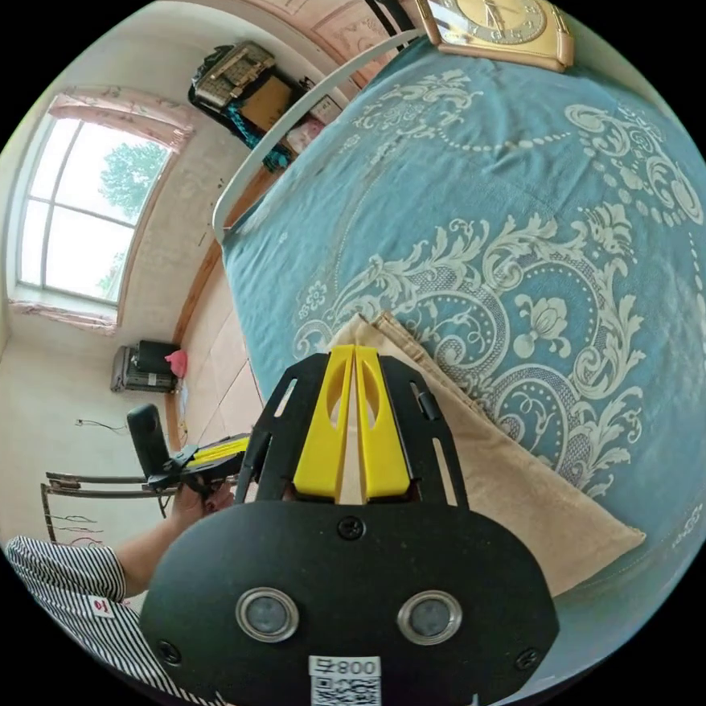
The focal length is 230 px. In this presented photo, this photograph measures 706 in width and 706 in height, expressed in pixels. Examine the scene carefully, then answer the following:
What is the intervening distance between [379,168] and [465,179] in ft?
0.534

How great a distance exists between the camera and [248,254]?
53.0cm

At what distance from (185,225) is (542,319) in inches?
132.76

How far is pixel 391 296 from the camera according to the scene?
268mm

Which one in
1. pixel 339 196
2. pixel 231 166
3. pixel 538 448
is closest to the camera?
pixel 538 448

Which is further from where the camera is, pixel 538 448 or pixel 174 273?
pixel 174 273

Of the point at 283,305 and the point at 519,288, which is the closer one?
the point at 519,288

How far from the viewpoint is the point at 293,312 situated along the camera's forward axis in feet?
1.228

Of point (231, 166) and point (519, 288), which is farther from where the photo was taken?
point (231, 166)

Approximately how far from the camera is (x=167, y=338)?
9.835ft

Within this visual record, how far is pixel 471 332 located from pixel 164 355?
420.6 cm

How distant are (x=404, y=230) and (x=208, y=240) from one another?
3.207 meters

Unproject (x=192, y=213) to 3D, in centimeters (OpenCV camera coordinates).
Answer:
(-197.3, -171.7, 204.6)

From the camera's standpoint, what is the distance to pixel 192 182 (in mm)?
1773

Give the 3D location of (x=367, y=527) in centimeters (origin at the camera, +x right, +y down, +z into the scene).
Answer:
(0.3, 4.1, 4.4)

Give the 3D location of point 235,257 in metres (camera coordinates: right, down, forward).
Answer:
(-0.348, -0.282, 0.582)

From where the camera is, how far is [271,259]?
0.452m

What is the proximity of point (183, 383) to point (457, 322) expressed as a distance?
3.870 m

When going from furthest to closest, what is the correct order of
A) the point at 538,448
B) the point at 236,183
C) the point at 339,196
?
the point at 236,183, the point at 339,196, the point at 538,448

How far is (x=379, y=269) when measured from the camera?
0.933ft

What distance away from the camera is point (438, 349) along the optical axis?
0.226 meters

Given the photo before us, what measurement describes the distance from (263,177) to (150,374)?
3.407 m

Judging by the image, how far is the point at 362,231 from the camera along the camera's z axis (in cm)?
31.2
